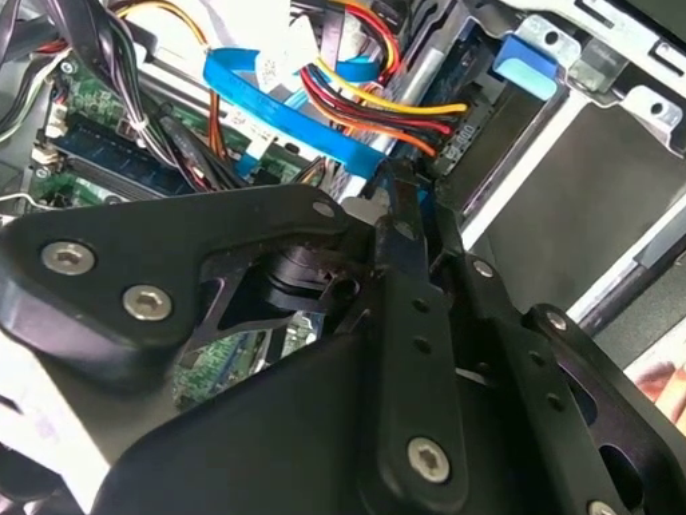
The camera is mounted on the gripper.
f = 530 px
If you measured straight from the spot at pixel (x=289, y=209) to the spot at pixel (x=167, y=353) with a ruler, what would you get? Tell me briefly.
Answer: Close to 43mm.
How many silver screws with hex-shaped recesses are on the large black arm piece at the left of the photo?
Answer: There are two silver screws on it.
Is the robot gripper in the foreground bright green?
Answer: No, it's black.
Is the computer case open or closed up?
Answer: It's open, with the insides showing.
